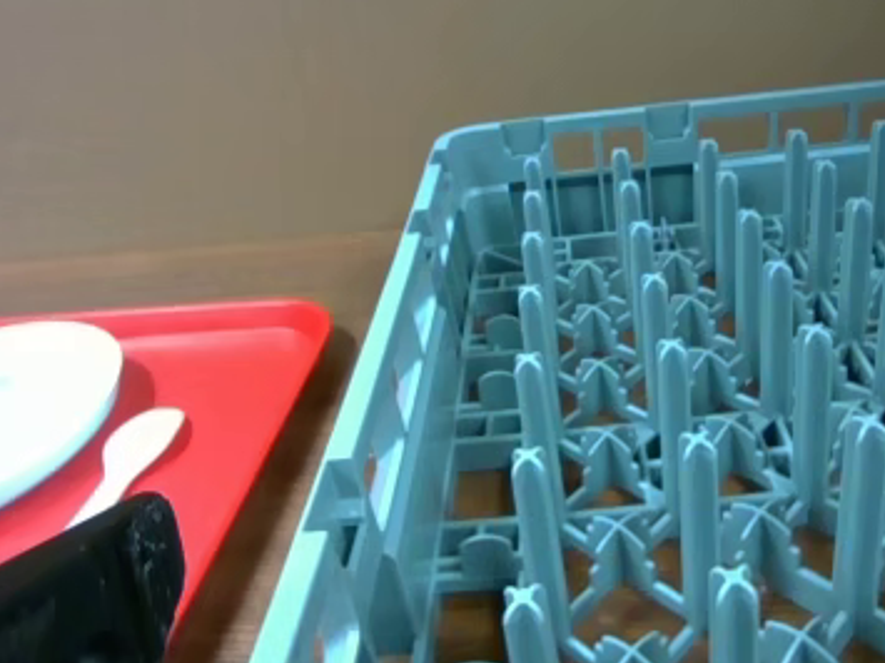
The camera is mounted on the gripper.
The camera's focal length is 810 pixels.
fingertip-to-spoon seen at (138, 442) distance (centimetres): 39.3
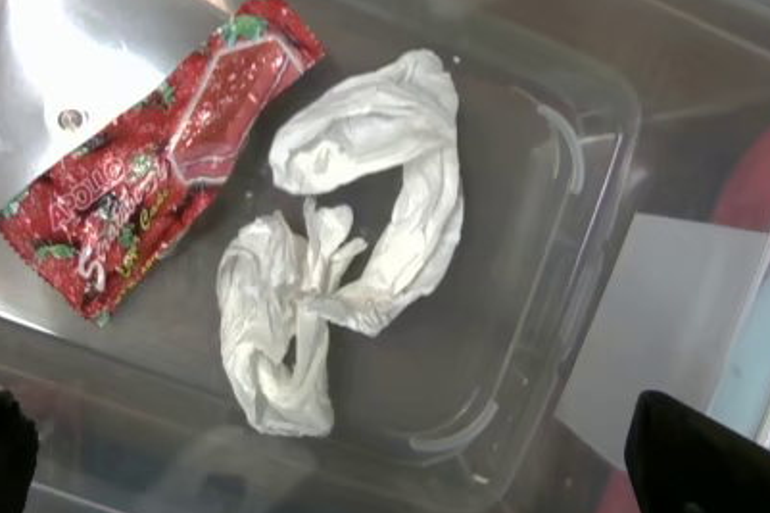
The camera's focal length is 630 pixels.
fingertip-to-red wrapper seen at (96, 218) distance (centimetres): 15.9
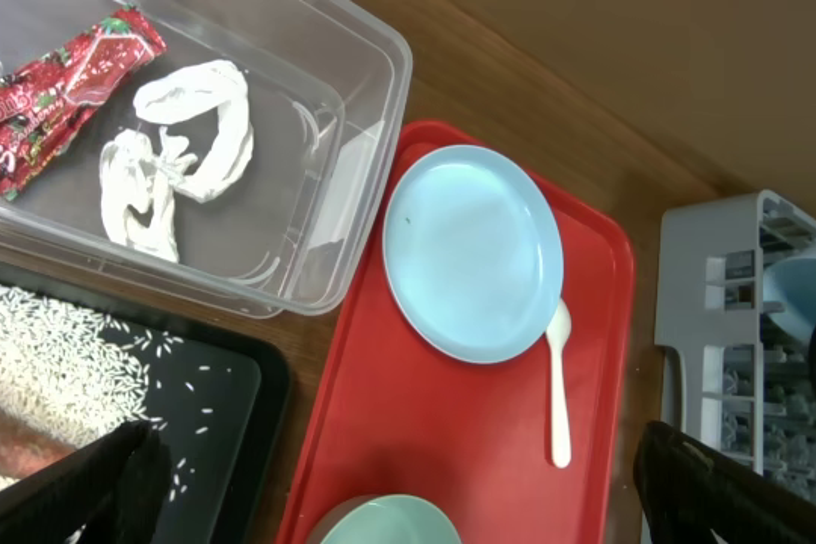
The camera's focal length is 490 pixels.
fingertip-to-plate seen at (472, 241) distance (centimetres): 34.5
